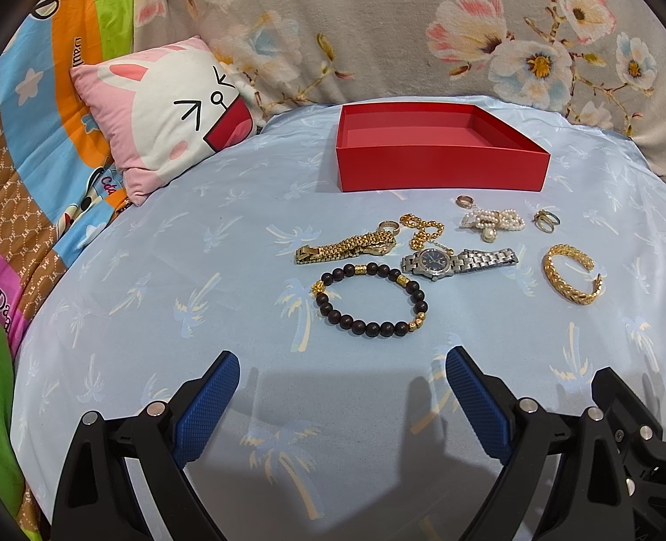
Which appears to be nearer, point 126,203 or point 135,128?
point 135,128

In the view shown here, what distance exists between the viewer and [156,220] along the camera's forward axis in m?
0.30

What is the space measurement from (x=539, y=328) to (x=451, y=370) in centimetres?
8.2

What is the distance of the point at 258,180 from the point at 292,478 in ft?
1.06

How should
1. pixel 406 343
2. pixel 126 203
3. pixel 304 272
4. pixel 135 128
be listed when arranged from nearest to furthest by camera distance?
pixel 406 343
pixel 304 272
pixel 135 128
pixel 126 203

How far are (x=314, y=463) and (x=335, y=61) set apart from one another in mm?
651

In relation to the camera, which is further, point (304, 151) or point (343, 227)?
point (304, 151)

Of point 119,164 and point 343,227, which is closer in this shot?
point 343,227

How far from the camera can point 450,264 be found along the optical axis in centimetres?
17.2

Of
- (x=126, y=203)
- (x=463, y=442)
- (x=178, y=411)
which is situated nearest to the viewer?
(x=178, y=411)

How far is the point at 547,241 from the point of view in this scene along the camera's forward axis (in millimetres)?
182

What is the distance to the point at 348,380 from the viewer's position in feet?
0.43

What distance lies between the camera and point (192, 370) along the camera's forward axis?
145 mm

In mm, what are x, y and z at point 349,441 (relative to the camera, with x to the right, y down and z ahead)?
(7, 80, 108)

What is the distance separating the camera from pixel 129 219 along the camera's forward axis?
336 mm

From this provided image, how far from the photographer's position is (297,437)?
11.3 cm

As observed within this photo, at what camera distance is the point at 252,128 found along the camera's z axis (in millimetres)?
576

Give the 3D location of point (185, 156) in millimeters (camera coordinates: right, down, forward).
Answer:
(-272, -211, 415)

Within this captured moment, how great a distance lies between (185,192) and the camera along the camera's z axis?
354 millimetres

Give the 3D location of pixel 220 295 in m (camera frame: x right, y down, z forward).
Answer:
(-0.084, 0.019, 0.188)

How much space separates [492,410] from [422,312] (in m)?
0.09

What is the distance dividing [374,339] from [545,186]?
29.8cm

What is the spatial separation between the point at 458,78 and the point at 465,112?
0.15m
